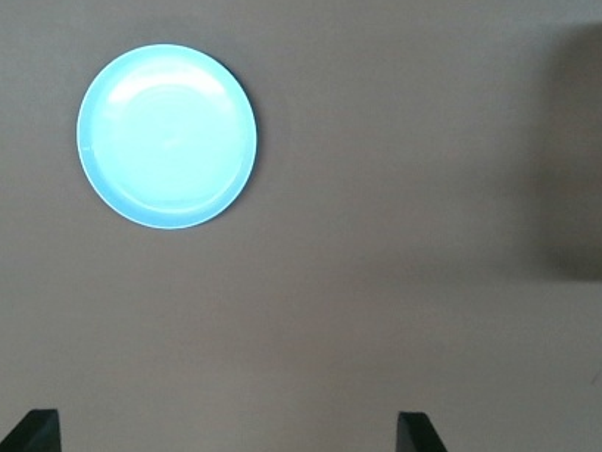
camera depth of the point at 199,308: 0.625 m
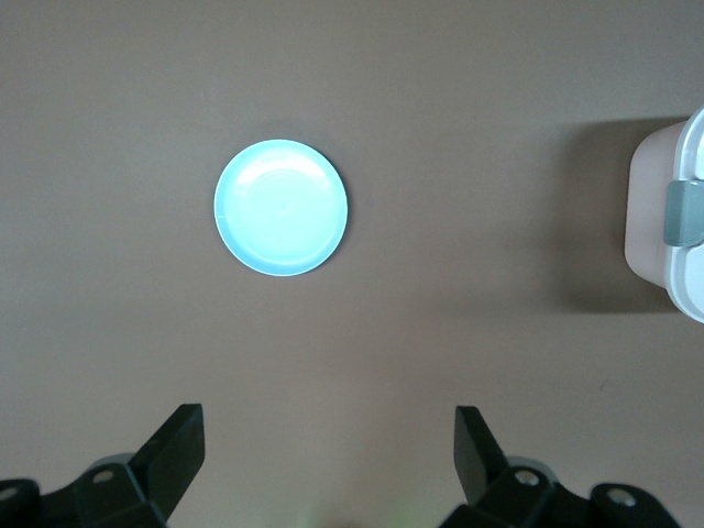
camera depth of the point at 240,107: 0.580 m
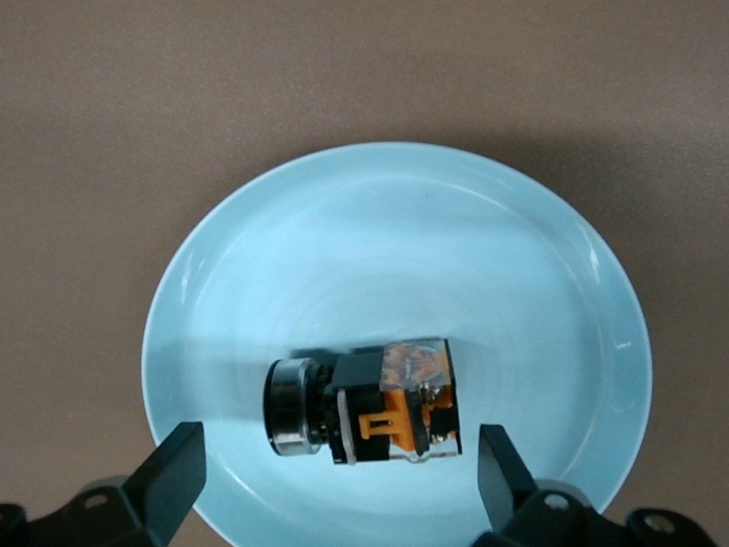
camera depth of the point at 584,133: 0.161 m
